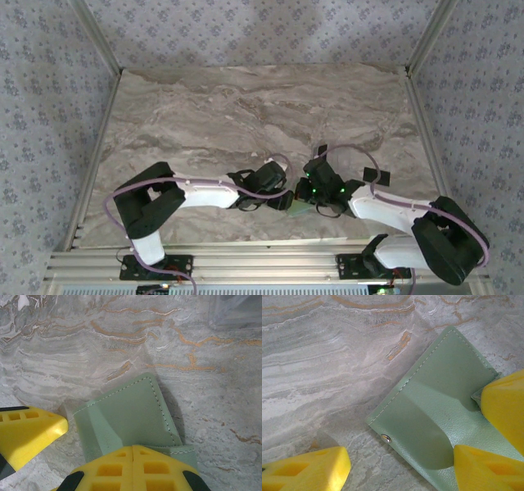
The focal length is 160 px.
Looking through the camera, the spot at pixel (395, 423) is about 9.2 centimeters away.
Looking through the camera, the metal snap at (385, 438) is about 9.0 centimeters away.
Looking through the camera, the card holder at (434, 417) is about 9.6 centimeters away.
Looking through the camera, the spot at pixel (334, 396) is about 9.2 centimeters away.
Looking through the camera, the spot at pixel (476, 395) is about 9.8 centimeters away.
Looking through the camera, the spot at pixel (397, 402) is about 9.3 centimeters away.
